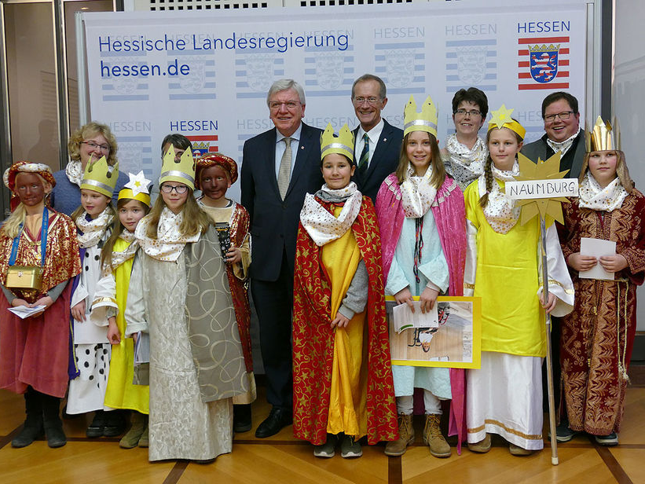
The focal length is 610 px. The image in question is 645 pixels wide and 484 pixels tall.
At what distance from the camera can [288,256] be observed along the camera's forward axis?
3333 mm

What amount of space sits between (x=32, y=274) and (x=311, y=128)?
1.67m

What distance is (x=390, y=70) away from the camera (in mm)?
4023

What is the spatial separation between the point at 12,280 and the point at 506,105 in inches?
124

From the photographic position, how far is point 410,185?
9.83ft

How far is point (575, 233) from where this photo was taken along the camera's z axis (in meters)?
3.18

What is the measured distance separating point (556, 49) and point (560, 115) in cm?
71

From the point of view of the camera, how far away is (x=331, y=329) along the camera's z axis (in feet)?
9.68

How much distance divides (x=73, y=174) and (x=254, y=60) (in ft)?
4.61

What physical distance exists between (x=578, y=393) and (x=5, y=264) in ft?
10.00

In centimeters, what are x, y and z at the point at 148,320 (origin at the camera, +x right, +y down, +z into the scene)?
(-87, 39, 303)

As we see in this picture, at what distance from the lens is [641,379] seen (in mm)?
4301

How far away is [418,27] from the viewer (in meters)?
3.98

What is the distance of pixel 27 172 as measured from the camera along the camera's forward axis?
3.11 m

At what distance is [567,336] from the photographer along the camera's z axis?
319 cm

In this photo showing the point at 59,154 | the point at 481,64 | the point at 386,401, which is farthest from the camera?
the point at 59,154

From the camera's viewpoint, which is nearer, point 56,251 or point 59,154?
point 56,251

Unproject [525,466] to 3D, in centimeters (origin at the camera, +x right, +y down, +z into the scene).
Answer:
(98, 108, 293)

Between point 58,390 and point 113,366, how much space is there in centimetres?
30

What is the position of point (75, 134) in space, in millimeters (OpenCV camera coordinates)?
(-1484, -643, 3628)

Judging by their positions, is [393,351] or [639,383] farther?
[639,383]

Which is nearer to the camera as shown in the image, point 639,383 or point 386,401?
point 386,401

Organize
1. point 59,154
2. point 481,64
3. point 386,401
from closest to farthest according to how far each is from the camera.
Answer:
point 386,401
point 481,64
point 59,154
